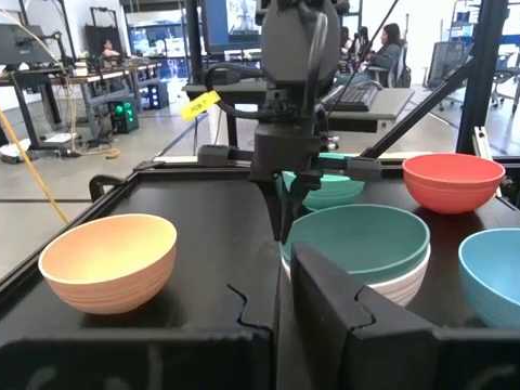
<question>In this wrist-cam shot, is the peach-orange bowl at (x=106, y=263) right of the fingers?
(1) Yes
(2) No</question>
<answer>(2) No</answer>
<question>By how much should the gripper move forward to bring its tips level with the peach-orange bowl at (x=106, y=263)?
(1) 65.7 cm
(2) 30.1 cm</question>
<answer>(2) 30.1 cm</answer>
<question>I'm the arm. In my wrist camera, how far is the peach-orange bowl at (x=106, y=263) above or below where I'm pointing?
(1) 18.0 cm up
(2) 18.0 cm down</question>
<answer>(2) 18.0 cm down</answer>
